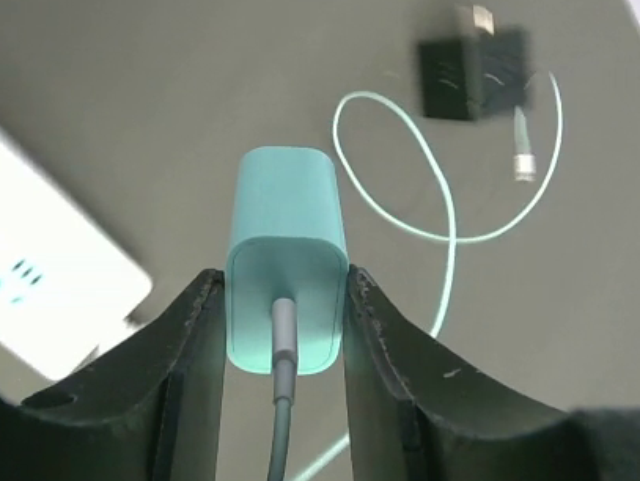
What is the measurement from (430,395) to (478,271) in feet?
1.609

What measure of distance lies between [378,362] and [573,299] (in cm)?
59.0

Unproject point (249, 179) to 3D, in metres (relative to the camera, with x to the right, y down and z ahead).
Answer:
(-0.017, -0.015, 0.150)

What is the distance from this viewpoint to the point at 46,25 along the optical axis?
32.9cm

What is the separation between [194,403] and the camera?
3.98 inches

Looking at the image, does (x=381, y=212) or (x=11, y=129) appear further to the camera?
(x=381, y=212)

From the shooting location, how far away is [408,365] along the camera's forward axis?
0.295ft

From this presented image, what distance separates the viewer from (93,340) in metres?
0.354

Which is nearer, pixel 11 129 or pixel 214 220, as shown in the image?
pixel 11 129

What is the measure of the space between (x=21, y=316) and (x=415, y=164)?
0.305 meters

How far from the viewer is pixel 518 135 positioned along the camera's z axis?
54.0cm

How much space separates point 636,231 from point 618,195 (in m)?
0.056

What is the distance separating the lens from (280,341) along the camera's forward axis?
13.1 cm

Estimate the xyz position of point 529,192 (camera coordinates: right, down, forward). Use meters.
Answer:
(0.187, -0.044, 0.563)

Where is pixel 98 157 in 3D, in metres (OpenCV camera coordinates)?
(-0.134, -0.050, 0.361)

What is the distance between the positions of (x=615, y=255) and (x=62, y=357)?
54.7 centimetres

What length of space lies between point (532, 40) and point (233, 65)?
0.277 metres

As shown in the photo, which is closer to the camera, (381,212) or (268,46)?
(268,46)

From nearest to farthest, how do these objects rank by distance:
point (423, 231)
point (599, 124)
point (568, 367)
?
point (423, 231), point (599, 124), point (568, 367)

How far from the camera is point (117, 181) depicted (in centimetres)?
37.0

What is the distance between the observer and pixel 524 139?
1.784 feet

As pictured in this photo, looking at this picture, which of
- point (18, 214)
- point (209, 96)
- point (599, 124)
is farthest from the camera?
point (599, 124)

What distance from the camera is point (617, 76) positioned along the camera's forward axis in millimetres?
591
